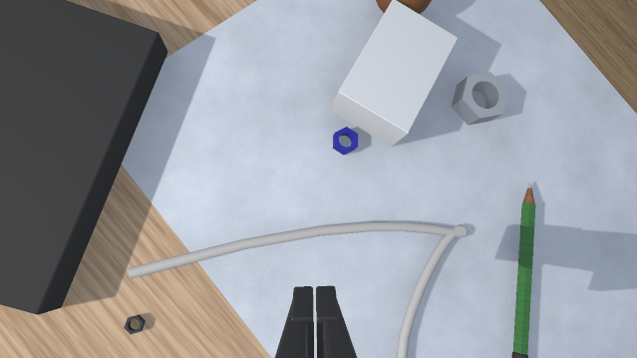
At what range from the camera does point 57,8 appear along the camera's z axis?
0.24 m

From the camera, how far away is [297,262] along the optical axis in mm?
260

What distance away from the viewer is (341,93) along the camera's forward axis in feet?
0.81

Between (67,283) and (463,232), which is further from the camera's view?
(463,232)

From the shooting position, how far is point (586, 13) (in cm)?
111.6

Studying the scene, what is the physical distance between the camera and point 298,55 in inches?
11.19

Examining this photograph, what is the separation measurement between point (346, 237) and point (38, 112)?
0.658 ft

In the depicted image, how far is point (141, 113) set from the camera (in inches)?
10.20

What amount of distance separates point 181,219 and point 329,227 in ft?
0.31

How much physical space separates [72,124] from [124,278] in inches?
3.83

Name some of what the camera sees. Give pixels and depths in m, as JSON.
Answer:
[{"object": "nut", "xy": [130, 328], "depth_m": 0.237}, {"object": "block", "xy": [394, 74], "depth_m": 0.253}, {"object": "pencil", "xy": [524, 276], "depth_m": 0.271}]

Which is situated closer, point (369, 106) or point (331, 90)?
point (369, 106)

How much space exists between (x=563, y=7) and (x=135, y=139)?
126.0 cm

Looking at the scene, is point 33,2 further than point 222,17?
No

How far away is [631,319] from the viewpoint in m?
0.29

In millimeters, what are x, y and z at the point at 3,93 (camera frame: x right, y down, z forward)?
(-181, -49, 227)

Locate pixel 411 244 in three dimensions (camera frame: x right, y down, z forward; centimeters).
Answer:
(6.4, 4.5, 27.3)

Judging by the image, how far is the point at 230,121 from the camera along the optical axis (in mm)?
269
